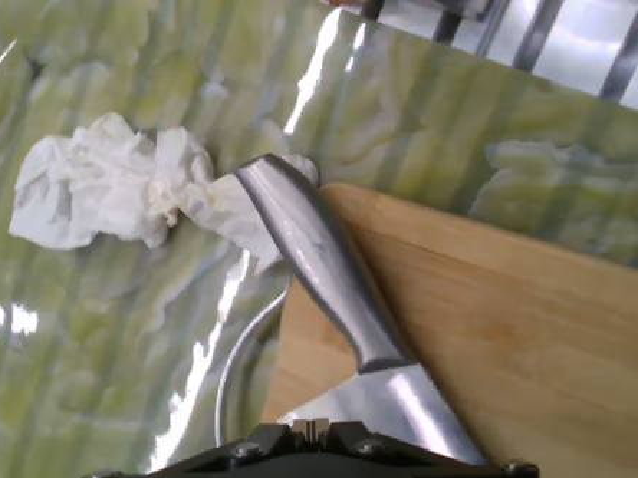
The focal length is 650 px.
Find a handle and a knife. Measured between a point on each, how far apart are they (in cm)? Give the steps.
Handle: at (313, 243), depth ≈ 28.2 cm
Knife: at (388, 396), depth ≈ 27.3 cm
Offset in the image plane ≈ 7.2 cm
Depth offset = 28.2 - 27.3 = 0.9 cm
Straight-line distance = √(offset in the image plane² + depth offset²) = √(7.2² + 0.9²) = 7.3 cm
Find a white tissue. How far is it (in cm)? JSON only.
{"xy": [107, 184], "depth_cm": 35.9}
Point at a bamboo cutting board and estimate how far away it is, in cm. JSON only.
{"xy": [601, 365], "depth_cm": 25.8}
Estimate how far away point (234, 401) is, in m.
0.342
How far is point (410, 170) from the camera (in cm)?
30.7
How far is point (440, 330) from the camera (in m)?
0.283
